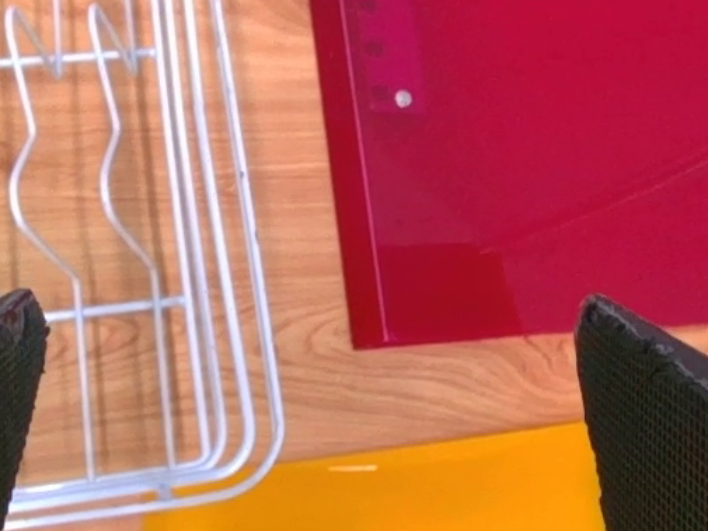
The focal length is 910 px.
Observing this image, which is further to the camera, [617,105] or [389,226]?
[617,105]

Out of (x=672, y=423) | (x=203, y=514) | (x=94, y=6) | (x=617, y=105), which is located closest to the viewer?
(x=672, y=423)

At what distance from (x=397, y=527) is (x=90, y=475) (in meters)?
0.12

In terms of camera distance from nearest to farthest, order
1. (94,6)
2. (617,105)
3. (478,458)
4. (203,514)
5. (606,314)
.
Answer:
(606,314) < (203,514) < (478,458) < (94,6) < (617,105)

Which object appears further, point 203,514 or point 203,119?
point 203,119

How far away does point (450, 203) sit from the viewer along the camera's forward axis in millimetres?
413

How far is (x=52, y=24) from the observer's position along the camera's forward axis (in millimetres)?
402

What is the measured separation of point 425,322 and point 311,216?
6.8cm

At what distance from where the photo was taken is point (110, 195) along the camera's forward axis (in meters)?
0.38

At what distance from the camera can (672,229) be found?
1.425 ft

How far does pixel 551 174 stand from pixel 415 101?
0.07 metres

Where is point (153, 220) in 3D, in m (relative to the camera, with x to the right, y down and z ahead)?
(-0.086, -0.020, 0.385)

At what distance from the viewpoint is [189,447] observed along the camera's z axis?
14.26 inches

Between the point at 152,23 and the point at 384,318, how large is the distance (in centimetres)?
17.2

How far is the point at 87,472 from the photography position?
0.35 m

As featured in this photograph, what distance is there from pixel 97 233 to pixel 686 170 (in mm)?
279

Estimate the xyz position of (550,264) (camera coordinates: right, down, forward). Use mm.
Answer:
(88, -1, 415)

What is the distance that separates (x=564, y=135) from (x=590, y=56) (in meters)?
0.05

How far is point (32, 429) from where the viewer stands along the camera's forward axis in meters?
0.35

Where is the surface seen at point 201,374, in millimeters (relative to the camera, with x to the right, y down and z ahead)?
(-63, 44, 371)

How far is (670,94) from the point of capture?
0.46m

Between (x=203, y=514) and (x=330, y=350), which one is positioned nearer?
(x=203, y=514)

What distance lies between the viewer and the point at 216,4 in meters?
0.41
